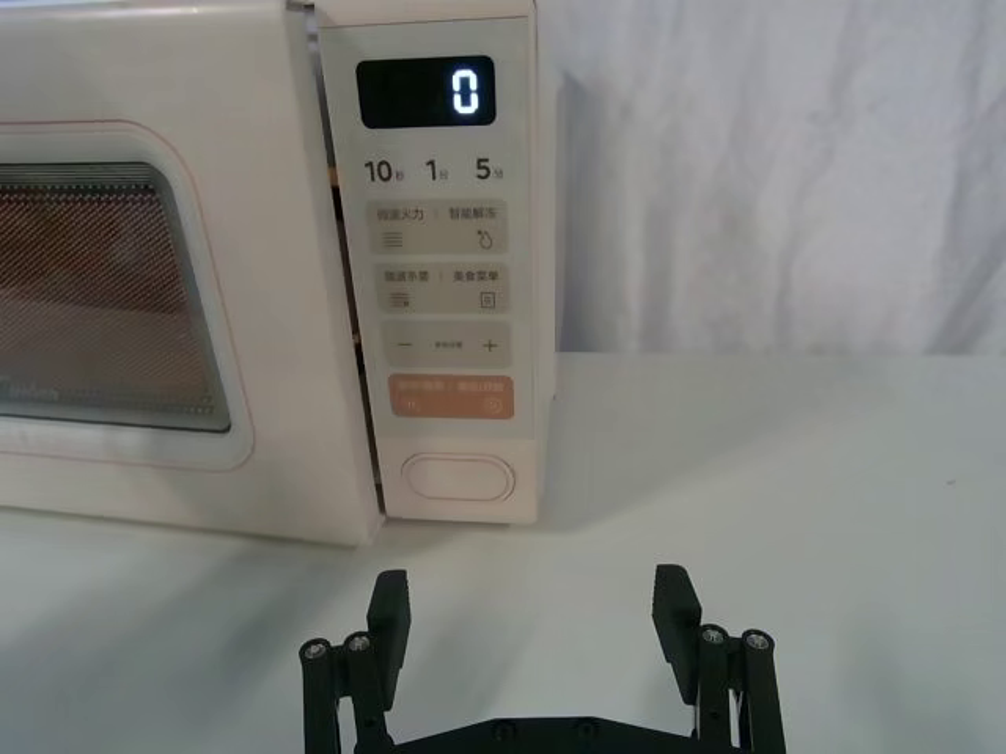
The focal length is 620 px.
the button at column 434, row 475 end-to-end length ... 5.6 cm.
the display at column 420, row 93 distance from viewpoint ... 23.1 cm.
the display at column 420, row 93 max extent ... 5.2 cm.
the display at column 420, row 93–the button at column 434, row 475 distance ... 17.4 cm.
